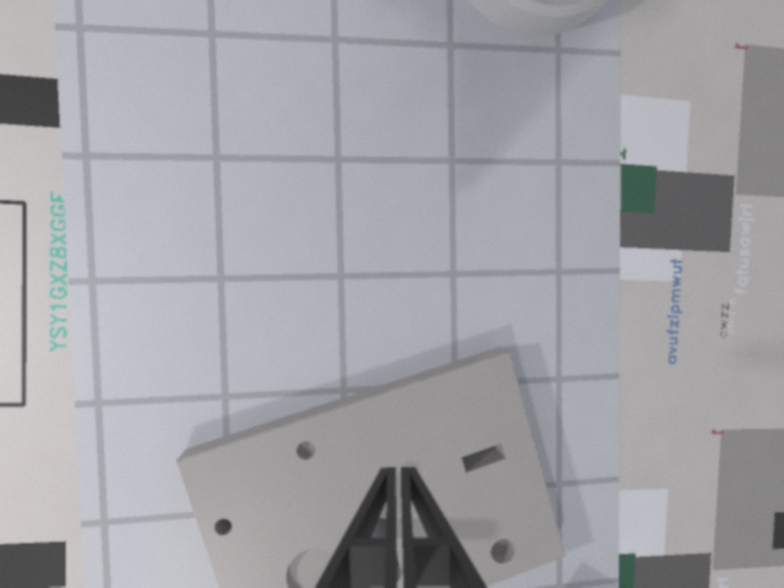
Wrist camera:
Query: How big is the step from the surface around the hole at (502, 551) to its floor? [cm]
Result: around 0.7 cm
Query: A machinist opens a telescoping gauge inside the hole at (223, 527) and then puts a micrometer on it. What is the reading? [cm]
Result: around 0.8 cm
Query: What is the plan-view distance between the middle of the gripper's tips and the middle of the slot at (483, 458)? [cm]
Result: around 6.5 cm
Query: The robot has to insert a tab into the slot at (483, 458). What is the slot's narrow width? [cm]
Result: around 0.8 cm
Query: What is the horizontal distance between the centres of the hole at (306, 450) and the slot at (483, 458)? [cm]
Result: around 8.3 cm
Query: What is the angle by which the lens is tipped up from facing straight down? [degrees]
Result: around 8 degrees
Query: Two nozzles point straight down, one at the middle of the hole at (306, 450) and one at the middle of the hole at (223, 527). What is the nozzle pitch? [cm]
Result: around 4.9 cm
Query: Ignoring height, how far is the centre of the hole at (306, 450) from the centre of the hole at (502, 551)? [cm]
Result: around 10.7 cm
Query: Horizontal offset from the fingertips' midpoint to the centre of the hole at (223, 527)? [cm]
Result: around 8.8 cm
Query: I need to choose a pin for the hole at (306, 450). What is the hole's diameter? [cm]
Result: around 0.9 cm
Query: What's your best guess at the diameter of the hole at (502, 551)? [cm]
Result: around 1.2 cm
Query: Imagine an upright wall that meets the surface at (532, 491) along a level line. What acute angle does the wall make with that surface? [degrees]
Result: around 90 degrees
